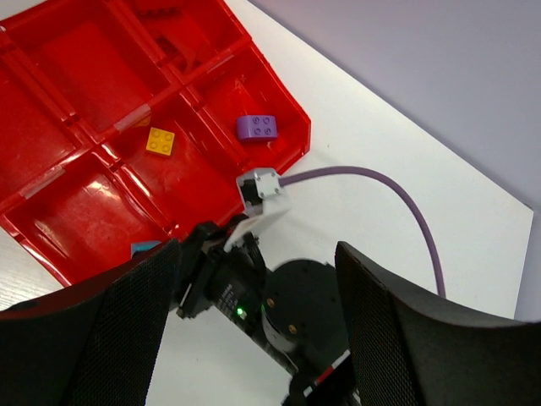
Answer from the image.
<question>With pixel x growing to the right, is the x of the small purple brick seen at (256,127) minus the x of the small yellow brick seen at (161,140) positive or negative?</question>
<answer>positive</answer>
<question>A point one quarter of the way from the small yellow brick seen at (161,140) toward the small purple brick seen at (256,127) lies on which side of the small yellow brick seen at (161,140), left or right?</question>
<answer>right</answer>
